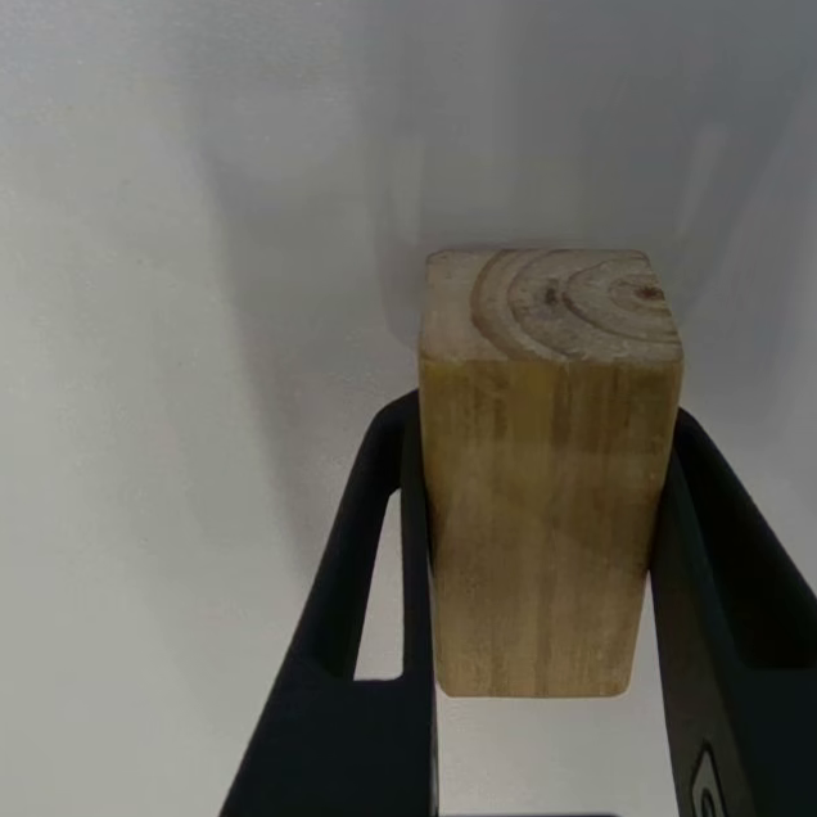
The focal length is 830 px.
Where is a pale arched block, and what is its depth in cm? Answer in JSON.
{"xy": [550, 496], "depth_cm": 9.8}
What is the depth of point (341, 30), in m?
0.099
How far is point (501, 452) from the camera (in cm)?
9.4
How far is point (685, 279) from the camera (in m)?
0.120
